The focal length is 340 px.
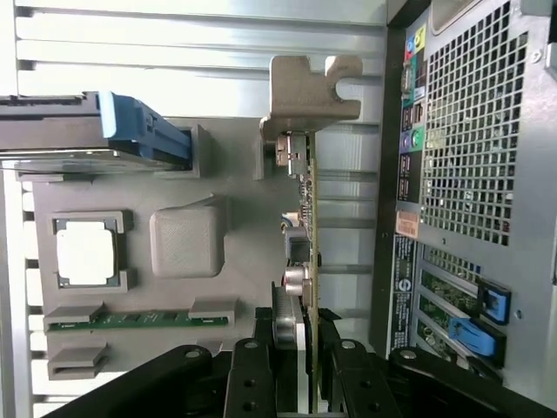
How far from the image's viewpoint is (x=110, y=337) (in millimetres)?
284

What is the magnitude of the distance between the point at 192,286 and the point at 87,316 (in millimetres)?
81

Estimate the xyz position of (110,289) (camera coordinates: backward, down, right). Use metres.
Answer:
(-0.270, 0.061, -0.132)

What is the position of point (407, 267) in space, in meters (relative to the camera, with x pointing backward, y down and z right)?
(-0.280, 0.045, 0.107)

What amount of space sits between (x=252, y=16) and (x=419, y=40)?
0.423ft

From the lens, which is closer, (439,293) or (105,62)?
(439,293)

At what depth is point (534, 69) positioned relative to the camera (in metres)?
0.137

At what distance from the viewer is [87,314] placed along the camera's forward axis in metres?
0.261

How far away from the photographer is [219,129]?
275mm

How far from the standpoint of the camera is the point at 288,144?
0.400 ft

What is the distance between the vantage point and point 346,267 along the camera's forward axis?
0.970 feet

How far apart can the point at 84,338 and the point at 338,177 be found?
250 millimetres

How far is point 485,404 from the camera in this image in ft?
0.255

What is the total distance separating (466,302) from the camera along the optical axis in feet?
0.603

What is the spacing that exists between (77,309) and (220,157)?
0.549ft

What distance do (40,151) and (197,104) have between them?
0.547 feet

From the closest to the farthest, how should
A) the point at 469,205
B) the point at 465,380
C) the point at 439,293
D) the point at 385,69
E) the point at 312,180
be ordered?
the point at 465,380
the point at 312,180
the point at 469,205
the point at 439,293
the point at 385,69

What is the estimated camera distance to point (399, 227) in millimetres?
266

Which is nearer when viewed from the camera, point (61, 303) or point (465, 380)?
point (465, 380)

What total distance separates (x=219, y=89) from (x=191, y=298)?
173 mm

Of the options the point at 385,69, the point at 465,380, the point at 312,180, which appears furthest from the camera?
the point at 385,69

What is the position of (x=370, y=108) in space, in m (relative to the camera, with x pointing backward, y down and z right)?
(-0.282, -0.086, 0.076)

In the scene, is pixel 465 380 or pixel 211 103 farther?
pixel 211 103
